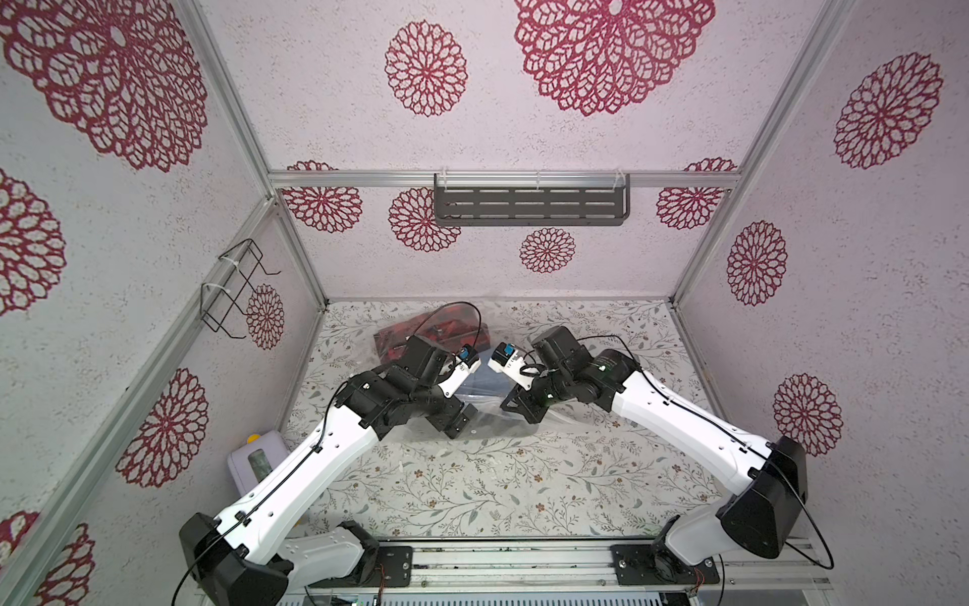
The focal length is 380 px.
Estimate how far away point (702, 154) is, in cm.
91.9
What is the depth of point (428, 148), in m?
0.903
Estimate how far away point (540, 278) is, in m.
1.229
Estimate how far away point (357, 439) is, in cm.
46.0
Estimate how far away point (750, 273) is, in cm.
95.7
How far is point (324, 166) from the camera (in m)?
0.933
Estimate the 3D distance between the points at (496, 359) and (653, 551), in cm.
45.1
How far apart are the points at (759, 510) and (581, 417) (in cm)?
55.4
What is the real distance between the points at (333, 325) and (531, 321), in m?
0.619
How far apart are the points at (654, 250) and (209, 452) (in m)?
1.253
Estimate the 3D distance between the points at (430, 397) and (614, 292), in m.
0.892
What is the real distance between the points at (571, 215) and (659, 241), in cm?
34.4
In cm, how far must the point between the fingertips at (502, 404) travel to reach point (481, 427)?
8.5
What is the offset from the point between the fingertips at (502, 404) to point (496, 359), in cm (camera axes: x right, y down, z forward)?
-1.5, -9.5, -8.0
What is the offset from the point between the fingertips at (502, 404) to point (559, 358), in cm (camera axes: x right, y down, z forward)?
8.3, -10.1, -15.6
